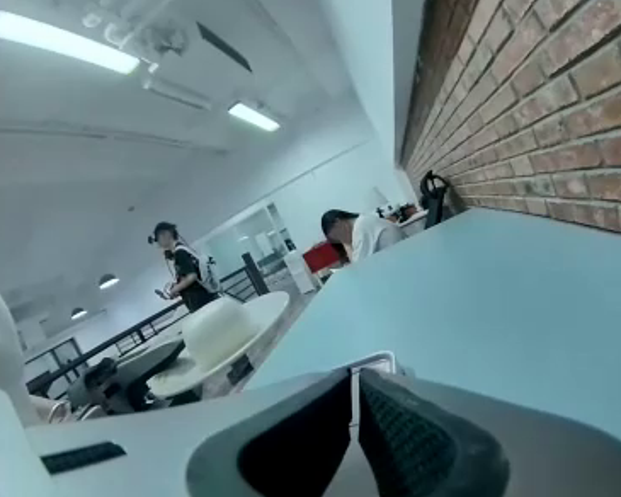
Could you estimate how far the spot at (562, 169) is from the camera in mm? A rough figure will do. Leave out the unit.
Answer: 365
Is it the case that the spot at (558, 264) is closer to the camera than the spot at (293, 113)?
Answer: Yes.
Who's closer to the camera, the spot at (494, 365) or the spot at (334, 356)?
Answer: spot at (494, 365)
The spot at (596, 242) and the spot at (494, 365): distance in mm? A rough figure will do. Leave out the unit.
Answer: 329
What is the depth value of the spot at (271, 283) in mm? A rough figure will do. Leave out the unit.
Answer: 5625
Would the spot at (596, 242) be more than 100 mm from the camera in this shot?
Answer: Yes.
